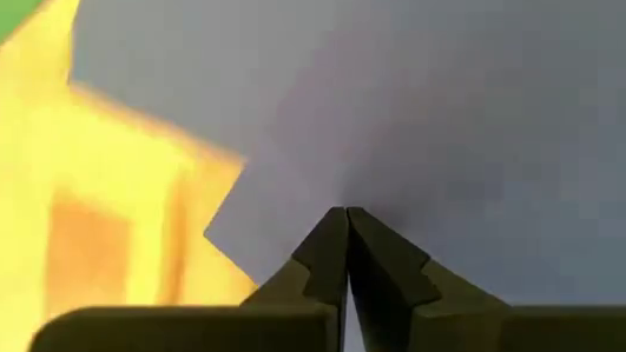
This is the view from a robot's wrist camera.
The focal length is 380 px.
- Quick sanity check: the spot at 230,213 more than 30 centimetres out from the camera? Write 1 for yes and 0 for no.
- 0
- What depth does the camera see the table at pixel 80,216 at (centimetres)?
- 14.5 centimetres
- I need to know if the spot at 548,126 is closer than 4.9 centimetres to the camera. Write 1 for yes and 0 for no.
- 0
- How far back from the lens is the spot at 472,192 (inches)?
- 3.8 inches
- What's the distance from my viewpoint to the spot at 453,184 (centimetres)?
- 9.8 centimetres
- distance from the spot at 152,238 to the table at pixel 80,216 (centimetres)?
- 3.5 centimetres
